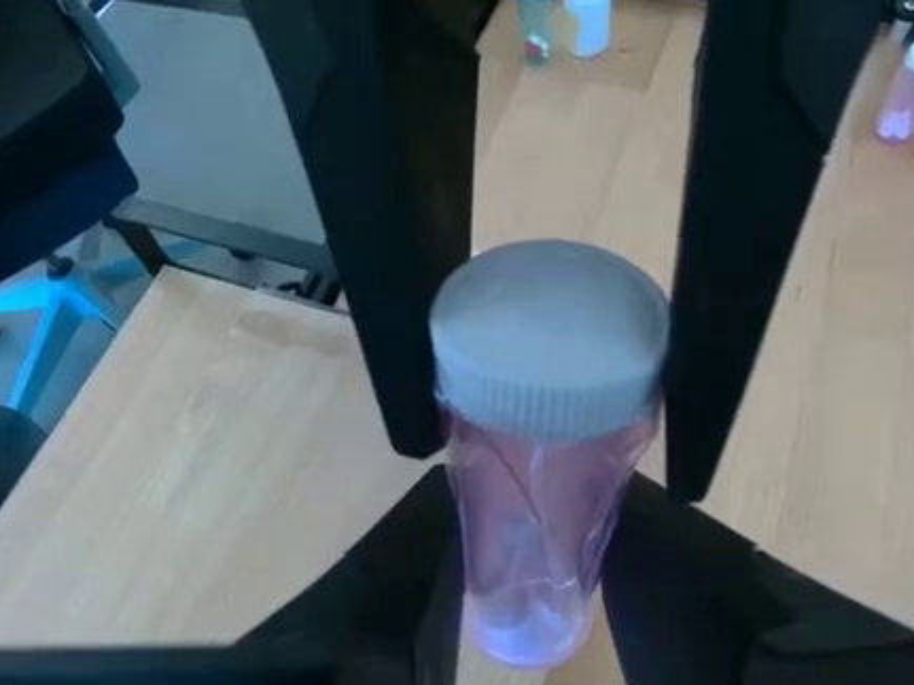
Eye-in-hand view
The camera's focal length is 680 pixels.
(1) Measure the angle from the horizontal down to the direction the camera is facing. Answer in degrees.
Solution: 58 deg
